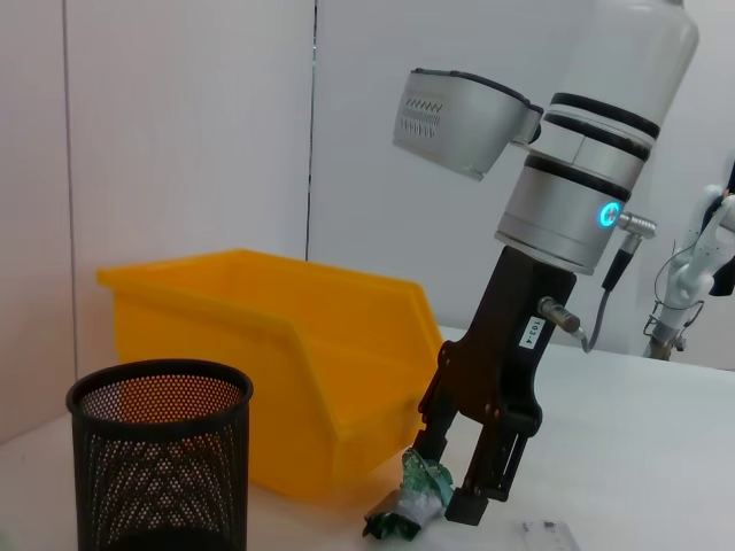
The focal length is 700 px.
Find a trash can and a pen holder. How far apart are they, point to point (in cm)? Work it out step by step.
Trash can: at (276, 344), depth ≈ 40.0 cm
Pen holder: at (161, 458), depth ≈ 29.3 cm
Gap in the image plane ≈ 5.1 cm
Depth gap = 40.0 − 29.3 = 10.7 cm
Total distance = √(gap in the image plane² + depth gap²) = √(5.1² + 10.7²) = 11.9 cm
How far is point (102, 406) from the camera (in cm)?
34.0
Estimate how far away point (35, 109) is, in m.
0.469
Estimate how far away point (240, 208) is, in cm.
73.0
